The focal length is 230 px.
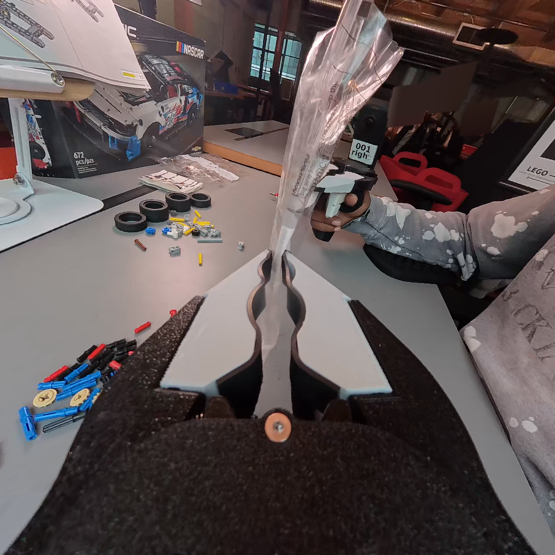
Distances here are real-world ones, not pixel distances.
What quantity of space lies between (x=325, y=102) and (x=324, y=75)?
0.010m

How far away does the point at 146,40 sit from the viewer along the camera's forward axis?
0.449 m

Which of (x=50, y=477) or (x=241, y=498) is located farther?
(x=50, y=477)

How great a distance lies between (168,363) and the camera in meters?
0.069

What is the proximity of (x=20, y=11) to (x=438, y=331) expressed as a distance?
0.625 meters

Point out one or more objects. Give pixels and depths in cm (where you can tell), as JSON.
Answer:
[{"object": "clear empty plastic bag", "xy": [336, 99]}, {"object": "grey tabletop", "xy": [75, 285], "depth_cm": 25.6}]

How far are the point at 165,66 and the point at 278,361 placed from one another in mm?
648

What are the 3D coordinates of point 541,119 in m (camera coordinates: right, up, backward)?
(0.678, 0.405, -0.598)

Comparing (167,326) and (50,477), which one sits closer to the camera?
(167,326)

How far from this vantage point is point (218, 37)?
155.97 inches

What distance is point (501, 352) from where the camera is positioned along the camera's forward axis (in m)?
0.273

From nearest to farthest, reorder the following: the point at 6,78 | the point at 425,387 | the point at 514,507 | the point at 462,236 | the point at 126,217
the point at 425,387, the point at 514,507, the point at 6,78, the point at 126,217, the point at 462,236

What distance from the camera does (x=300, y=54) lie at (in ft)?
15.652

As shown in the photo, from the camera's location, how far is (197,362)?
2.76 inches

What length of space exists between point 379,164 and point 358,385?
1.357 m

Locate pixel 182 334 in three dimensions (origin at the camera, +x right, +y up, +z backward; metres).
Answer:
(-0.032, -0.019, -0.079)

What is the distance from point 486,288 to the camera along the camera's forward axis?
2.685 ft

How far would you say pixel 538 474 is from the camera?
205 mm
